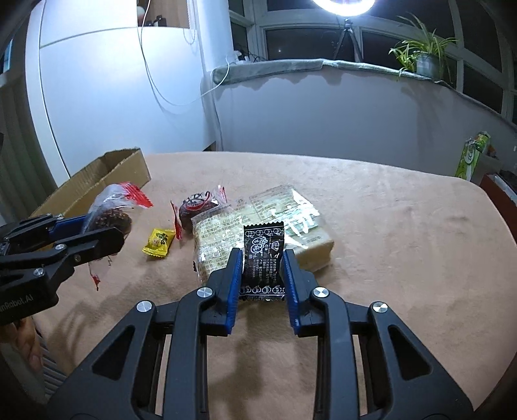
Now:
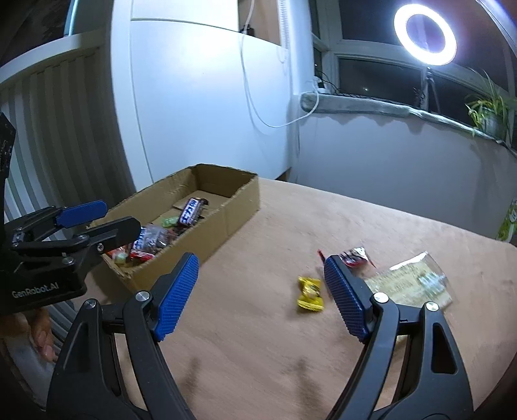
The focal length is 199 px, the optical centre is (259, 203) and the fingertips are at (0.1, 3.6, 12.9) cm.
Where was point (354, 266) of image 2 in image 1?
[195, 209]
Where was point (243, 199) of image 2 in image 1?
[125, 172]
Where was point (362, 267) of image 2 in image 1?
[205, 209]
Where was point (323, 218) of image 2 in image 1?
[200, 174]
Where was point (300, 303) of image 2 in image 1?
[145, 250]
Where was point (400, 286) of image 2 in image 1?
[232, 222]
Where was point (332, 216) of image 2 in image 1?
[210, 172]
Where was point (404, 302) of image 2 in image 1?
[231, 240]
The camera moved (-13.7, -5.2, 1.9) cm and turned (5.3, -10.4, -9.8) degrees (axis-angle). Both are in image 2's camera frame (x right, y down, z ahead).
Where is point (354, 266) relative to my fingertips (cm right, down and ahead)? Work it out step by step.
In image 1: (195, 209)
Lens distortion: too large to triangulate
Estimated depth ≈ 19.3 cm
Right of the camera ≈ 10.4 cm
Down from the camera ≈ 6.9 cm
From the fingertips = (right, down, depth) − fingertips = (10.4, 6.9, 19.3) − (0.1, 3.6, 12.9) = (10.3, 3.3, 6.4) cm
Is that point where the fingertips would close? no
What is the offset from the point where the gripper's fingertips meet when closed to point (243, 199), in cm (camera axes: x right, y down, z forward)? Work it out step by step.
In image 1: (125, 172)
Lens distortion: too large to triangulate
Estimated depth ≈ 29.1 cm
Right of the camera = (x − centre x) × depth / focal length = (243 − 259) × 29.1 / 199 = -2.3 cm
Down from the camera = (y − centre y) × depth / focal length = (199 − 203) × 29.1 / 199 = -0.6 cm
From the fingertips = (right, down, depth) − fingertips = (-2.3, -0.6, 29.1) − (0.1, 3.6, 12.9) = (-2.4, -4.2, 16.2) cm
Is that point where the fingertips would close? no
